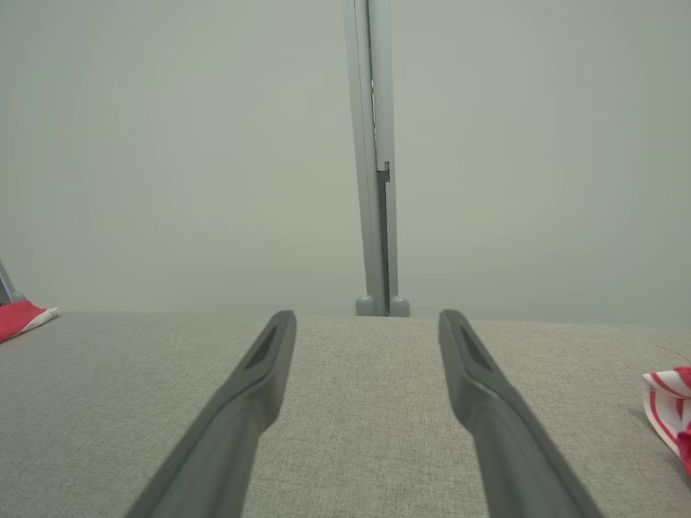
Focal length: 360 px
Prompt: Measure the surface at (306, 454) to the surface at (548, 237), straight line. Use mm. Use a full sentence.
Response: The straight-line distance between the surface at (306, 454) and the surface at (548, 237) is 560 mm.

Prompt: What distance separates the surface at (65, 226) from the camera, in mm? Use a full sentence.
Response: From the lens, the surface at (65, 226) is about 843 mm away.

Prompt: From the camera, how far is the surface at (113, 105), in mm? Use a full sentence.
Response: From the lens, the surface at (113, 105) is about 713 mm away.

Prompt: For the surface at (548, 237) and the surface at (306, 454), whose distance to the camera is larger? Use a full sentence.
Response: Between the surface at (306, 454) and the surface at (548, 237), the one that lies farther from the camera is the surface at (548, 237).

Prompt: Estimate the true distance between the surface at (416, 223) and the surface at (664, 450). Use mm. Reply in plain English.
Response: Straight-line distance, the surface at (416, 223) to the surface at (664, 450): 497 mm.

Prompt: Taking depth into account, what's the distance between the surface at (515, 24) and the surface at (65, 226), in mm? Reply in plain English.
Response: Straight-line distance, the surface at (515, 24) to the surface at (65, 226): 982 mm.

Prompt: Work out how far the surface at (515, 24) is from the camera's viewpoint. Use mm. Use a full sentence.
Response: The surface at (515, 24) sits 522 mm from the camera.

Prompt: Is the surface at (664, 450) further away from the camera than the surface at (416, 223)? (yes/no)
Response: No

